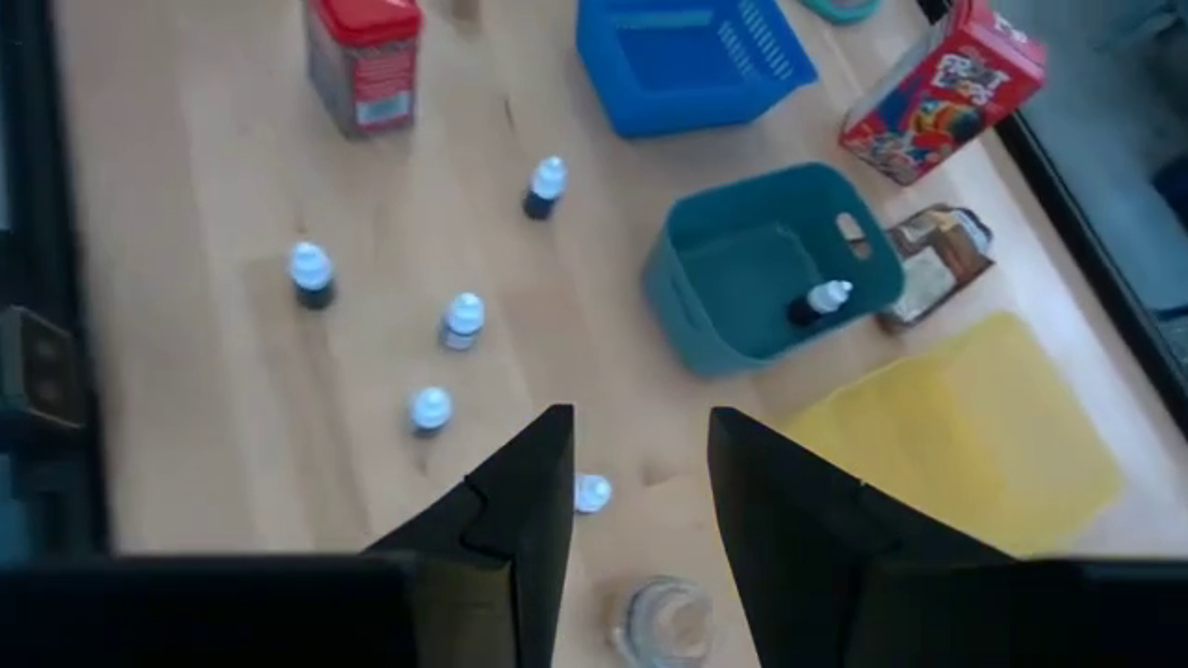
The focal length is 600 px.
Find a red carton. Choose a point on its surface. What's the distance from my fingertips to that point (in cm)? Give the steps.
Where the fingertips would meet: pixel (649, 433), depth ~ 10.9 cm
Red carton: pixel (938, 91), depth ~ 42.8 cm
Forward = object depth - fingertip depth = 42.8 - 10.9 = 31.9 cm
Right of the fingertips ~ 23.9 cm
Down from the fingertips ~ -19.0 cm
Distance = sqrt(forward**2 + right**2 + down**2) = sqrt(31.9**2 + 23.9**2 + (-19.0)**2) = 44.2 cm
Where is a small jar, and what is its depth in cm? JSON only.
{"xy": [667, 622], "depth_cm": 25.2}
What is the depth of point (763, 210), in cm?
40.9
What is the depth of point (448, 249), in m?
0.35
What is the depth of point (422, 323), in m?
0.33
